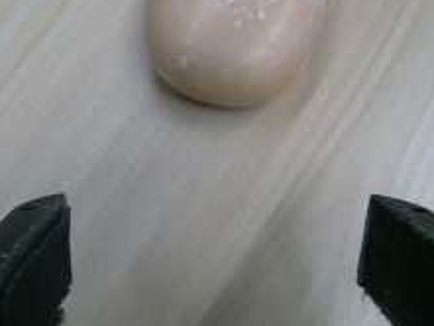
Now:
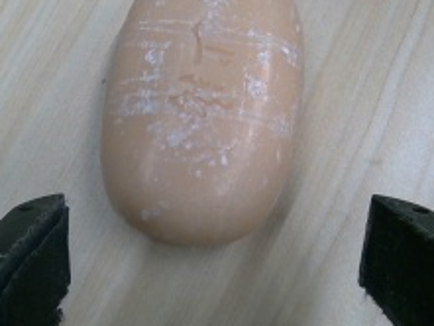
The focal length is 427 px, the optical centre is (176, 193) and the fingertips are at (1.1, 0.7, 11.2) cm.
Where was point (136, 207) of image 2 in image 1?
[176, 53]
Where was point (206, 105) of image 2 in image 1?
out of view
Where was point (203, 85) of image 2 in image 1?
out of view
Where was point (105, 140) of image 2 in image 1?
[151, 0]
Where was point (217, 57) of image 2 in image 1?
out of view
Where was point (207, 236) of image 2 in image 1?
[238, 86]
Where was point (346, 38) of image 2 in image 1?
out of view
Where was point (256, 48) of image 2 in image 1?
out of view
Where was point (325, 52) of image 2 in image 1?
out of view
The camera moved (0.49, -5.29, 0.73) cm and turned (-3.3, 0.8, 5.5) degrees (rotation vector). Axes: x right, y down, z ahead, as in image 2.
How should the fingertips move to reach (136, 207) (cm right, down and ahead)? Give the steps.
In image 1: (176, 53)
Lens distortion: small
Without the rotation = (176, 53) rotated by (3.3, -0.8, -5.5) degrees = (155, 26)
Disparity in y = 26 - 207 = -181 px
Pixels from centre = 26 - 193 = -167 px
Depth = (focal length × move down - pixels from centre × move ahead) / disparity = (427 × (-5.29) - (-167) × 0.73) / (-181) = (-2258.83 - (-121.91)) / (-181) = -2136.92 / (-181) = 11.8 cm
Right of the camera = (x - centre x) × depth / focal length = (136 - 176) × 11.8 / 427 = -1.1 cm
Down from the camera = (y - centre y) × depth / focal length = (207 - 193) × 11.8 / 427 = 0.4 cm
Offset = (right, down, depth) - fingertips = (-1.1, 0.4, 11.8) - (1.1, 0.7, 11.2) = (-2.2, -0.3, 0.6) cm
Between the fingers? maybe
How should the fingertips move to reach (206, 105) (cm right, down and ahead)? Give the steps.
In image 1: out of view, so can't triangulate
Estimated depth ≈ 11.7 cm
Right of the camera = (x - centre x) × depth / focal length = (206 - 176) × 11.7 / 427 = 0.8 cm
Down from the camera = (y - centre y) × depth / focal length = (105 - 193) × 11.7 / 427 = -2.4 cm
Offset = (right, down, depth) - fingertips = (0.8, -2.4, 11.7) - (1.1, 0.7, 11.2) = (-0.3, -3.1, 0.5) cm
Between the fingers? no
